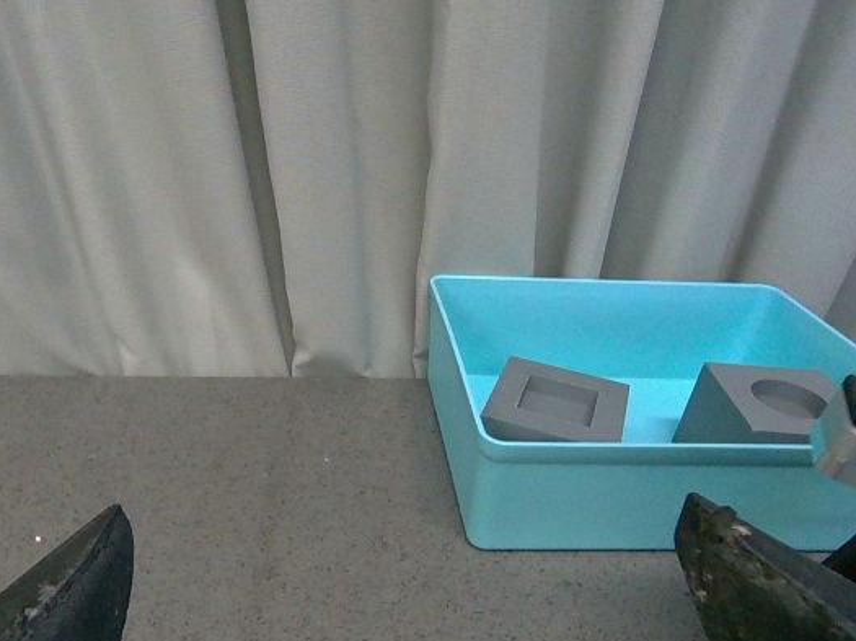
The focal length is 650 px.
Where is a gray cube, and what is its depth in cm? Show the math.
Location: (540, 400)
Edge pixels: (491, 394), (623, 421)
Span in the image = √((623 - 491)² + (421 - 394)²) = 135 px
Physical span ≈ 8.9 cm
Distance = focal length · physical span / span in the image = 650 · 8.9 / 135 = 42.9 cm
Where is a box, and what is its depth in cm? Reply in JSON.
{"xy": [581, 509], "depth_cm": 41.9}
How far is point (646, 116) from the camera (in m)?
0.527
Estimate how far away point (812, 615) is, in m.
0.074
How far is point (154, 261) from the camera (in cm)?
56.6
